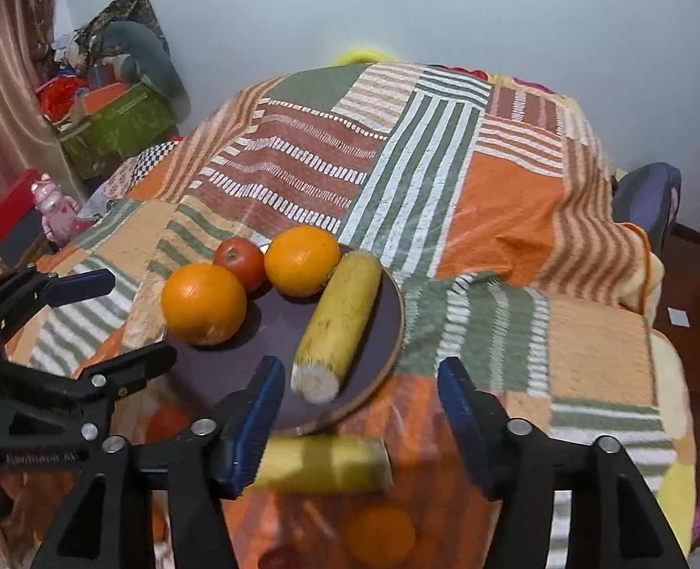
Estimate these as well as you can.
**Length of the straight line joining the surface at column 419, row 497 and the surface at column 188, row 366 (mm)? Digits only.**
187

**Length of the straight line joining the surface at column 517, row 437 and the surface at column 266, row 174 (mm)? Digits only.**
336

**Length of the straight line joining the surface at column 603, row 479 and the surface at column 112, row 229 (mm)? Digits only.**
507

